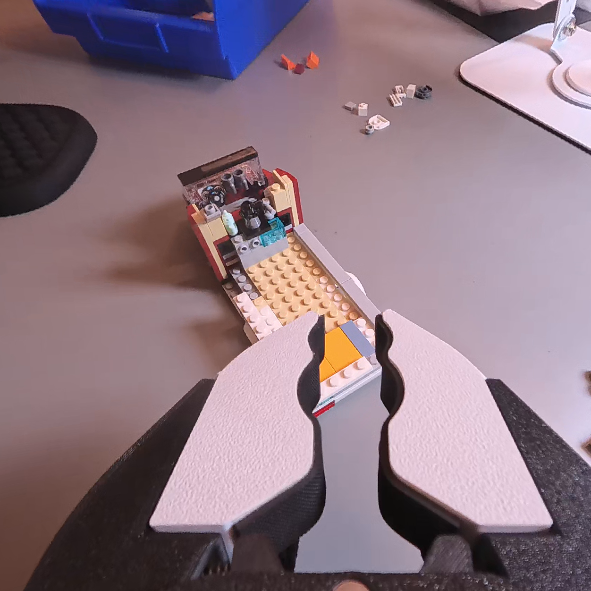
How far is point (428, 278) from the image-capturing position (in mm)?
246

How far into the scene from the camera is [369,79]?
403mm

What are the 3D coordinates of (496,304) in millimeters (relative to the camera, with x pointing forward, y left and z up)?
(226, -130, -7)

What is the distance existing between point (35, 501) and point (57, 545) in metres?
0.178

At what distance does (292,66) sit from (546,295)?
1.136ft

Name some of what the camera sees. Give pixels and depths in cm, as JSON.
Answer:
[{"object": "grey table", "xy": [511, 255], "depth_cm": 24.7}]

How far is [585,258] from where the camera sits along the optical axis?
236 millimetres

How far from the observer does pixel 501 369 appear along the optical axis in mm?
200

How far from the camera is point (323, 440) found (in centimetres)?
19.7

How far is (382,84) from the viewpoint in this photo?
39.5 centimetres

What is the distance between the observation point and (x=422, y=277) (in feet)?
0.813

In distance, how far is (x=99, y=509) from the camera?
0.220ft

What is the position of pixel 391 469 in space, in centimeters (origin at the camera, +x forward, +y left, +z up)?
(6.7, -1.9, -3.4)
